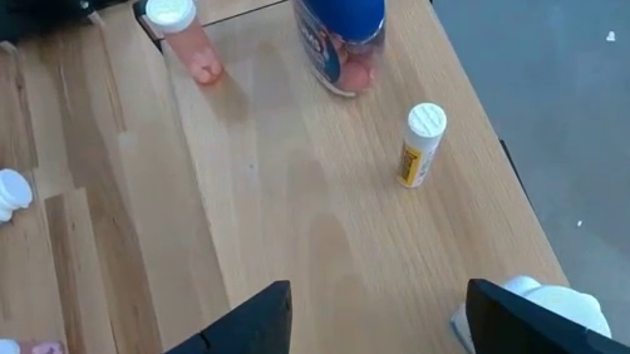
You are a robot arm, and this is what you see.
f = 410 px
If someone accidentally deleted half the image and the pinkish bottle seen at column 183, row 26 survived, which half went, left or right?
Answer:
Right
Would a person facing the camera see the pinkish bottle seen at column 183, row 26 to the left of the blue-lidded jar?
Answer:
No
